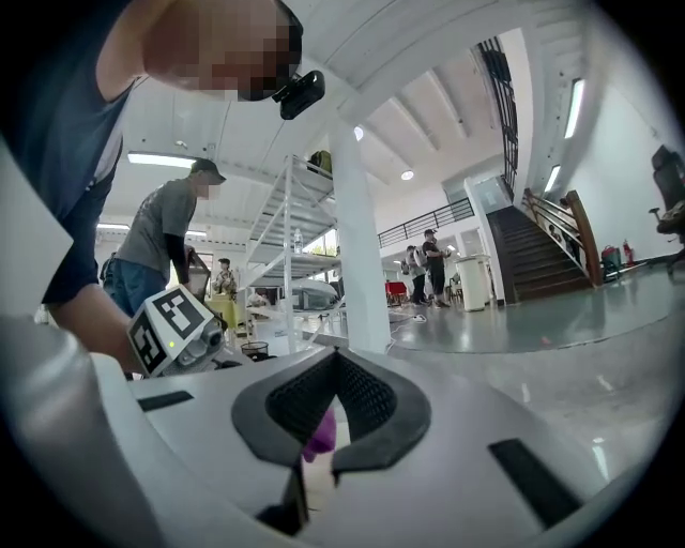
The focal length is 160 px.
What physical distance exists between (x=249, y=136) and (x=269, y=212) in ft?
3.905

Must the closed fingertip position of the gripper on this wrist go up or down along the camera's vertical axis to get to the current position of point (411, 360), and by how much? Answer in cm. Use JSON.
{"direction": "down", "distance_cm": 54.0}

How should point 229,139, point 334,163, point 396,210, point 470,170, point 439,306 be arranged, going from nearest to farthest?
point 334,163 < point 229,139 < point 439,306 < point 470,170 < point 396,210

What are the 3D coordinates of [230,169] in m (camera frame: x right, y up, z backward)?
(-1.796, 1.639, -2.081)

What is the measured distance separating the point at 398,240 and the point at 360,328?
7.145 m

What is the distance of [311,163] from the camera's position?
144.9cm

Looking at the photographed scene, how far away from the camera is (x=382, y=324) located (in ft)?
3.752

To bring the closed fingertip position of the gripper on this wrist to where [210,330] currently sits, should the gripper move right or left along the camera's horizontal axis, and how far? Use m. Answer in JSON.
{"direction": "left", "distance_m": 0.148}

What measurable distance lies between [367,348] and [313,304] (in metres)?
0.491

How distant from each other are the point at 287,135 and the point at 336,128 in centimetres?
84.0

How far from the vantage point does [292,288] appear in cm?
113.4

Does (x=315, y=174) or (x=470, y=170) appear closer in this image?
(x=315, y=174)

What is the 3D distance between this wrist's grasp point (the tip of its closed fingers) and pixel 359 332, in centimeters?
108.7

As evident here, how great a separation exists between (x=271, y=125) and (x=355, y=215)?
1848 millimetres

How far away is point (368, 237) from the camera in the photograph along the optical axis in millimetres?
1246

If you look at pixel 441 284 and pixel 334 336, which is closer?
pixel 334 336

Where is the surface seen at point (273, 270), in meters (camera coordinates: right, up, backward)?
(-0.643, 0.000, -1.474)

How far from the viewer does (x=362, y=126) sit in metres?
4.227

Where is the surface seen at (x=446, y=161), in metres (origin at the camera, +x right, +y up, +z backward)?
(4.422, 4.569, -5.292)

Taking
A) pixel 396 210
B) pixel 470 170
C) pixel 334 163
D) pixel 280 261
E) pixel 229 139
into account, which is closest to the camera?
pixel 280 261

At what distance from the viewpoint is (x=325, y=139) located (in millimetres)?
1762

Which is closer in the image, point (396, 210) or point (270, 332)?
point (270, 332)

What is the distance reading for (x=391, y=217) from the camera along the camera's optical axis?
7.606 m

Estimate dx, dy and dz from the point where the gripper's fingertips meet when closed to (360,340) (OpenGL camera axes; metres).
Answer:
(0.144, -0.453, -0.992)

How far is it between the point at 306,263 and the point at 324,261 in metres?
0.163

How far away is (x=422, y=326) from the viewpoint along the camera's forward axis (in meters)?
1.571

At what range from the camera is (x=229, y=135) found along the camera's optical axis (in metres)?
1.572
